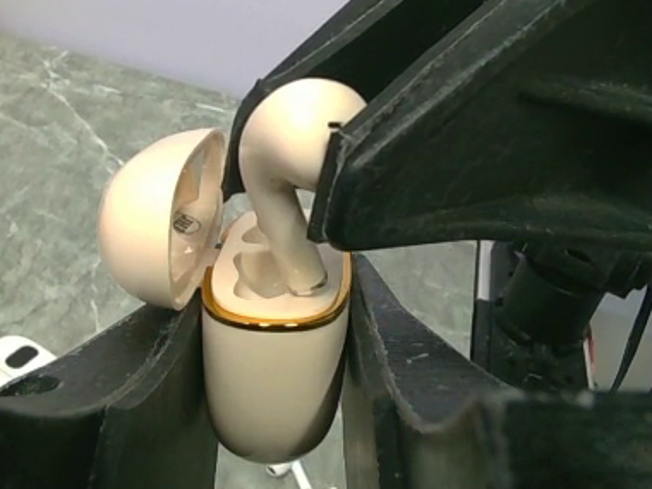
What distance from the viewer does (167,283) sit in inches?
3.81

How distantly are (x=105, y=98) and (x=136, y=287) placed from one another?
63.7cm

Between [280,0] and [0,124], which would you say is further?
[280,0]

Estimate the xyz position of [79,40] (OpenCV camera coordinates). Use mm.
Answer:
(-297, -246, 783)

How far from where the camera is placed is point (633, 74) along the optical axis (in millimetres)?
109

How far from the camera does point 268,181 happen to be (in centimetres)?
9.0

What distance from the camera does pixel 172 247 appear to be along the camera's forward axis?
10.4 cm

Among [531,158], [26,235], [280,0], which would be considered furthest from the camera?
[280,0]

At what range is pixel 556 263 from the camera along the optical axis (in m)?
0.454

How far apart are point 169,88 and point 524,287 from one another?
1.453ft

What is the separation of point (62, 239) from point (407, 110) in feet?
1.555

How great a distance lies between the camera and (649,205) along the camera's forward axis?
4.81 inches

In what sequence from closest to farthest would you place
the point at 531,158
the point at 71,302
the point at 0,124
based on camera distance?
the point at 531,158 → the point at 71,302 → the point at 0,124

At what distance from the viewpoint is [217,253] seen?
0.115 metres

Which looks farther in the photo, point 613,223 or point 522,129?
point 613,223

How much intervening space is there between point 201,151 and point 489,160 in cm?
4.6

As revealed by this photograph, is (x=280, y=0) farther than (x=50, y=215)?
Yes

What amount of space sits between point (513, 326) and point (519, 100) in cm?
43.0

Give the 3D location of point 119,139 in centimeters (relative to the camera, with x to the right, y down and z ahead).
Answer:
(-19.6, -9.9, 62.7)

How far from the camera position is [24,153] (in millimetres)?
581

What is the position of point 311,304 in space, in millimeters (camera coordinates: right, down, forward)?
(-2, 9, 106)

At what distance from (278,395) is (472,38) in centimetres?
5.1

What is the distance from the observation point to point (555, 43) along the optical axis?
0.304 feet
